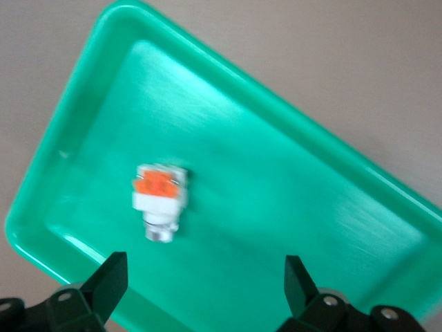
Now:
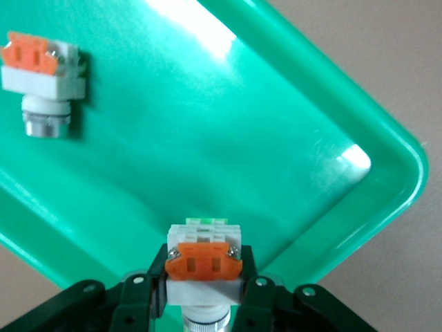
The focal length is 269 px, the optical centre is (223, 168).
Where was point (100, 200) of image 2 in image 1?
[197, 280]
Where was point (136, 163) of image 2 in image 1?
[229, 249]
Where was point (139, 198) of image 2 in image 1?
[231, 277]
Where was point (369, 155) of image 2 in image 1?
[423, 231]
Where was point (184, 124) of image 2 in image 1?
[269, 217]
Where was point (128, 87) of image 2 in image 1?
[222, 193]
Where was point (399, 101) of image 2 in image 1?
out of view
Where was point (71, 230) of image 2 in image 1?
[171, 307]
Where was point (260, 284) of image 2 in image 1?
on the gripper
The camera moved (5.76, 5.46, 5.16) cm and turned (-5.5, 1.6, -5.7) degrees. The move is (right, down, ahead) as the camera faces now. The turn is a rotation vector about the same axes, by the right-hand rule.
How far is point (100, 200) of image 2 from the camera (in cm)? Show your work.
Match in image 1: (197, 280)
Lens distortion: small
Without the rotation = (197, 280) rotated by (5.5, -1.6, 5.7) degrees = (181, 248)
Parallax in x = 181 - 100 = 81 px
Pixels from centre = 181 - 223 = -42 px
Depth = (focal length * move right - pixels from centre * move ahead) / parallax = (269 * 5.76 - (-42) * 5.16) / 81 = (1549.44 - (-216.72)) / 81 = 1766.16 / 81 = 21.8 cm
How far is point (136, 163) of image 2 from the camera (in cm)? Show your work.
Match in image 1: (229, 249)
Lens distortion: small
Without the rotation = (229, 249) rotated by (5.5, -1.6, 5.7) degrees = (215, 221)
Parallax in x = 215 - 136 = 79 px
Pixels from centre = 215 - 223 = -8 px
Depth = (focal length * move right - pixels from centre * move ahead) / parallax = (269 * 5.76 - (-8) * 5.16) / 79 = (1549.44 - (-41.28)) / 79 = 1590.72 / 79 = 20.1 cm
